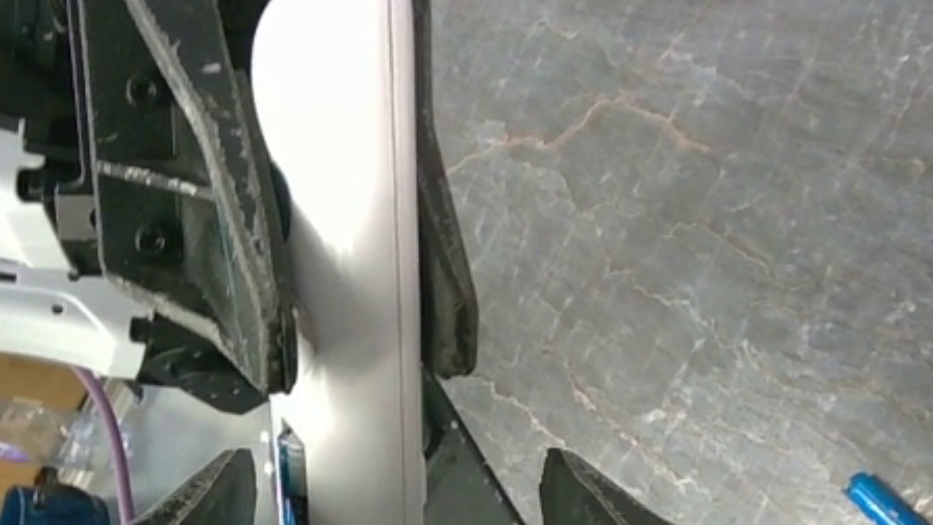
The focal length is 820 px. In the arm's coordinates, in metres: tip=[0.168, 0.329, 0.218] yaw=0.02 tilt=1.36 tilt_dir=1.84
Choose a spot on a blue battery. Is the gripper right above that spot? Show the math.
Blue battery: at (894, 517)
Spot straight below the gripper: (394, 463)
Error right in the picture ≈ 0.017 m
Error up in the picture ≈ 0.010 m (as if seen from straight overhead; perspective puts the point's pixel below the landing spot)
Picture right, in the arm's axes = (cos(yaw), sin(yaw)) = (cos(0.02), sin(0.02)) = (1.000, 0.020)
Picture up, in the arm's axes = (-sin(yaw), cos(yaw)) = (-0.020, 1.000)
Move = error right × picture right + error up × picture up = 0.017 × (1.000, 0.020) + 0.010 × (-0.020, 1.000) = (0.017, 0.010) m
Goal = tip + move = (0.168, 0.329) + (0.017, 0.010) = (0.185, 0.339) m
Length of the move = √(0.017² + 0.010²) = 0.01972 m
Lined up (within 0.02 m)? 0.01972 < 0.02, so yes
